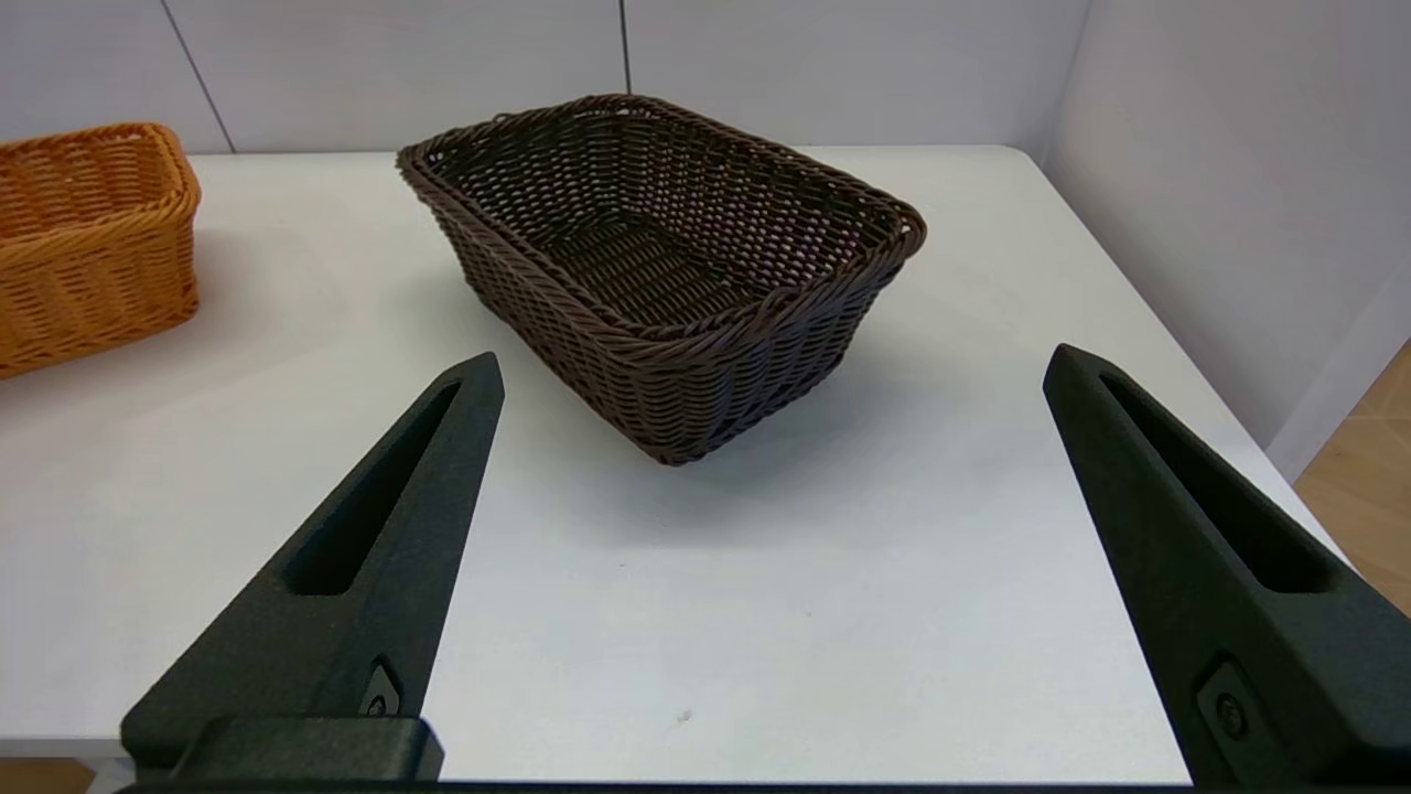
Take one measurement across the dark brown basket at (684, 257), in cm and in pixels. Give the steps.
Real size: about 19.6 cm
Edge pixels: (539, 355), (725, 126)
Size in the image = sqrt((725 - 539)^2 + (355 - 126)^2) = 295 px
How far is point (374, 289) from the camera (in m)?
0.538
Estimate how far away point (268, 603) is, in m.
0.075
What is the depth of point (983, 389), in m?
0.428
